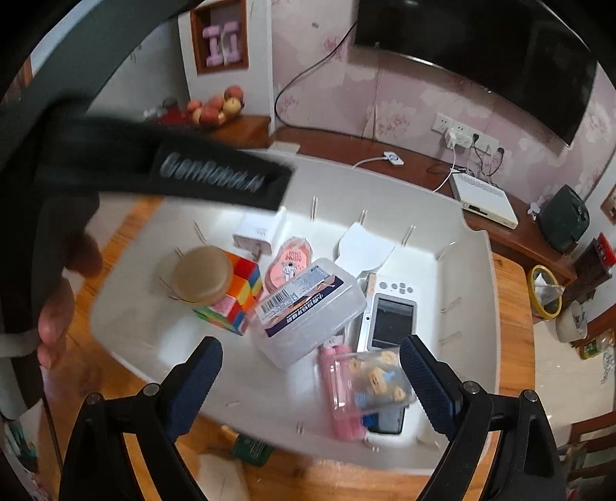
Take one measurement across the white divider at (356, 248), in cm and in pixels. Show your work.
Physical span ≈ 5.2 cm
Edge pixels: (341, 237), (381, 266)
Span in pixels = √((381 − 341)² + (266 − 237)²) = 49 px
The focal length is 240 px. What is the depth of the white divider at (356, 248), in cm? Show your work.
Distance = focal length × physical span ÷ span in pixels = 240 × 5.2 ÷ 49 = 25.5 cm
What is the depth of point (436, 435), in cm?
14.7
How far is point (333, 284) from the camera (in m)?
0.176
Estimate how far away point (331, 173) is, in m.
0.228
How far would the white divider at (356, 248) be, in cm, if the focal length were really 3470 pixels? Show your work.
Distance = focal length × physical span ÷ span in pixels = 3470 × 5.2 ÷ 49 = 368.2 cm
